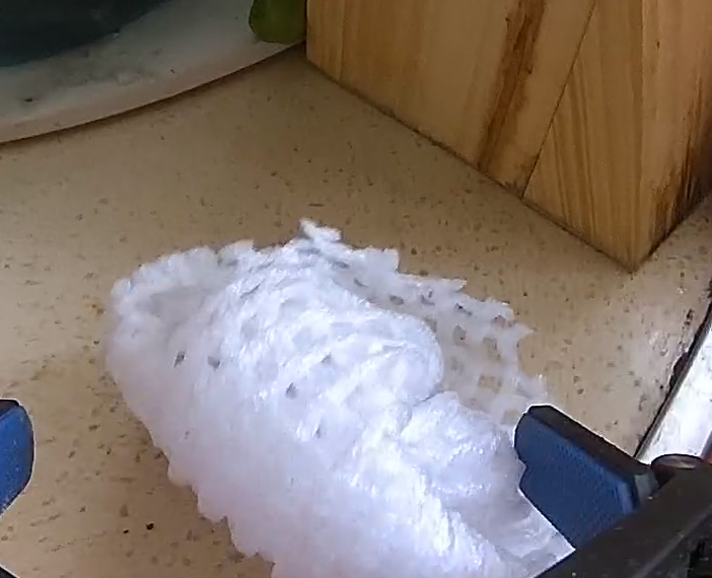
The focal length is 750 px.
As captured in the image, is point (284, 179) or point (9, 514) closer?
point (9, 514)

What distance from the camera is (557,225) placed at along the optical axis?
236mm

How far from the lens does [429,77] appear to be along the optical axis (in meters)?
0.243

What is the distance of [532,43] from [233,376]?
0.131 metres

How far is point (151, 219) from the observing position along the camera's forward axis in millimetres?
253

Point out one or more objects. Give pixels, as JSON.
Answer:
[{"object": "white foam fruit net", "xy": [332, 418]}]

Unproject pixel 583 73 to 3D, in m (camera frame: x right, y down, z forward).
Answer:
(0.062, -0.056, 0.190)

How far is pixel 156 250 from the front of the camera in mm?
243

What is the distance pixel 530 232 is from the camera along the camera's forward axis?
235 millimetres

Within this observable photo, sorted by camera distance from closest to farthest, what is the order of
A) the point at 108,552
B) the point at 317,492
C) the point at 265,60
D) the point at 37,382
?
1. the point at 317,492
2. the point at 108,552
3. the point at 37,382
4. the point at 265,60

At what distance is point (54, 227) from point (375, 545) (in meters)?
0.188

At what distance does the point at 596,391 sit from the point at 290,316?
4.22 inches

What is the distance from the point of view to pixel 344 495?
0.383 feet

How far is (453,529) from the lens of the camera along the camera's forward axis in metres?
0.121

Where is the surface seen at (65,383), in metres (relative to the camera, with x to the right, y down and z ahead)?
(-0.086, 0.029, 0.213)

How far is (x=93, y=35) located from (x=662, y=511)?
29.7cm

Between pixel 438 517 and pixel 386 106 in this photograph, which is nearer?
pixel 438 517

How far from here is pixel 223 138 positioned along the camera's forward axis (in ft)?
0.910
